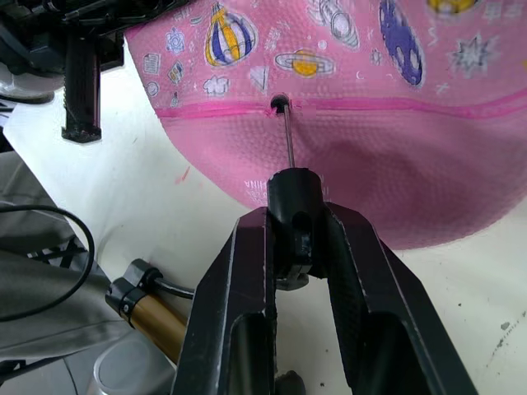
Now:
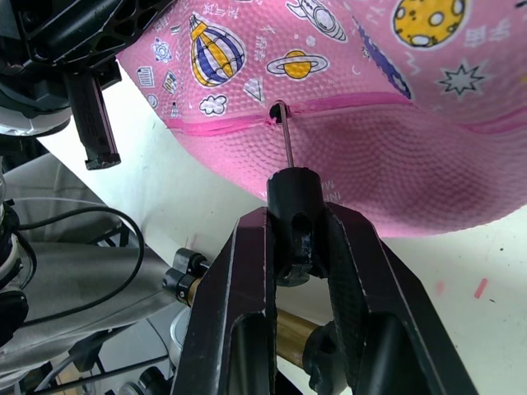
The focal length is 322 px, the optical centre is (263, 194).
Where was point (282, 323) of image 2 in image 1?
hidden
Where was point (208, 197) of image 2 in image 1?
[175, 220]
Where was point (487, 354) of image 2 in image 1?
out of view
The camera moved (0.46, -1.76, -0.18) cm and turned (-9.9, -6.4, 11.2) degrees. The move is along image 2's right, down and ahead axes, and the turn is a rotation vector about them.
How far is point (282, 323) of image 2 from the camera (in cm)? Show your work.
Same point in image 1: hidden, so can't triangulate
Estimated depth ≈ 21.6 cm
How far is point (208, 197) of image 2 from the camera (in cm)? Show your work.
Same point in image 1: (175, 220)
Lens distortion: small
With the camera's turn undone = (175, 220) rotated by (9.9, 6.4, -11.2) degrees = (214, 177)
Disparity in y = 177 - 197 = -20 px
Pixels from centre = 177 - 194 = -17 px
Depth = (focal length × move down - pixels from centre × move ahead) / disparity = (322 × (-1.76) - (-17) × (-0.18)) / (-20) = (-566.72 - 3.06) / (-20) = -569.78 / (-20) = 28.5 cm
